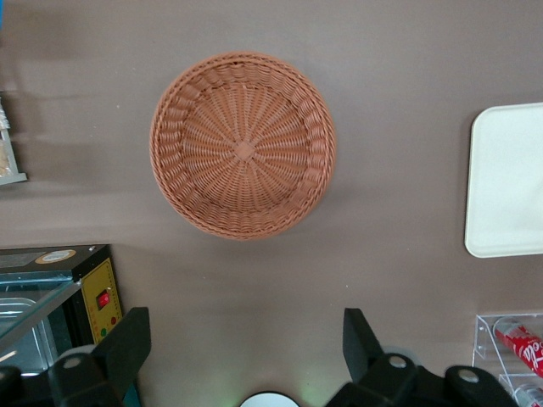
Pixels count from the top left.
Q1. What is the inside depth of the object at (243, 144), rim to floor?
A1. 4.5 cm

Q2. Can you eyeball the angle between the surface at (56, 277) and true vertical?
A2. 76°

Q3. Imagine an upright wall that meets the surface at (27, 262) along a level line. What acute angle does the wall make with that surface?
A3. 2°

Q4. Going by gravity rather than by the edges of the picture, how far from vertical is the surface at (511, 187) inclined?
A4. 90°

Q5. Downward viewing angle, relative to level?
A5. 76°

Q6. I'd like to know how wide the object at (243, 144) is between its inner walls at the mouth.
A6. 27.6 cm

